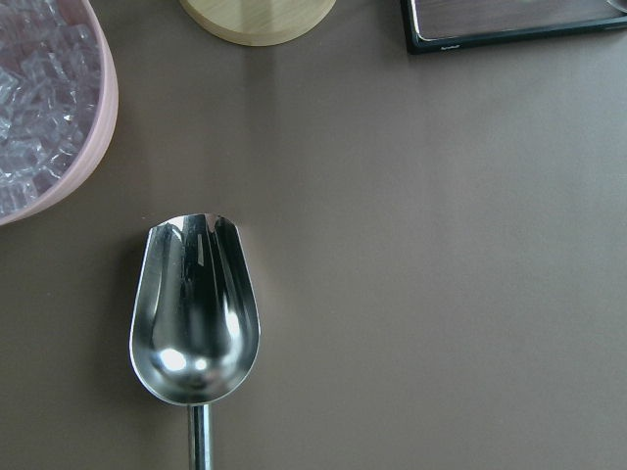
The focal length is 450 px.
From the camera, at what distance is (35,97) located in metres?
0.332

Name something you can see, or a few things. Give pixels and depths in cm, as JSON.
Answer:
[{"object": "steel scoop", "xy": [194, 312], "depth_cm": 35.6}]

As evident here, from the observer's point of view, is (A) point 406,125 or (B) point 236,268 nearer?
(B) point 236,268

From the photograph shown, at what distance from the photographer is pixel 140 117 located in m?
0.384

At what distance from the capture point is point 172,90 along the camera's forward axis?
0.385m

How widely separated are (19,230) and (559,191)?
0.463 meters

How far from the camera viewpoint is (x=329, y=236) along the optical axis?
1.270ft

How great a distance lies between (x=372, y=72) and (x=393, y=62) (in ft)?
0.067

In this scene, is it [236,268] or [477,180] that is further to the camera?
[477,180]

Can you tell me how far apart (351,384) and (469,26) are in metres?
0.322

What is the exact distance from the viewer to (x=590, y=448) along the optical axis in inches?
15.40

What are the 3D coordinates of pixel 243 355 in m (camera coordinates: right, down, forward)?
(-0.055, 0.095, 0.352)

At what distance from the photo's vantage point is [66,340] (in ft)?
1.239

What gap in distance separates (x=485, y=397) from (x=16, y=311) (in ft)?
1.322

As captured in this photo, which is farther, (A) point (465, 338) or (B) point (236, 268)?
(A) point (465, 338)

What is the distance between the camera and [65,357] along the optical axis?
0.377 meters

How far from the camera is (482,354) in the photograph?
1.278ft

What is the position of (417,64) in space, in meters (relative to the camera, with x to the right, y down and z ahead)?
(0.089, -0.147, 0.393)
